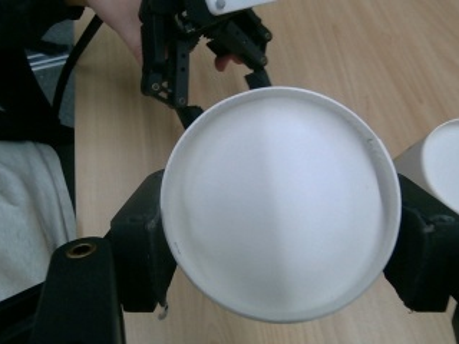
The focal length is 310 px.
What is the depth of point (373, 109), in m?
0.36
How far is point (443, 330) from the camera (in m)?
0.28
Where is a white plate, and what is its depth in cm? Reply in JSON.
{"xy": [280, 189], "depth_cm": 8.0}
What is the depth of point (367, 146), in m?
0.08
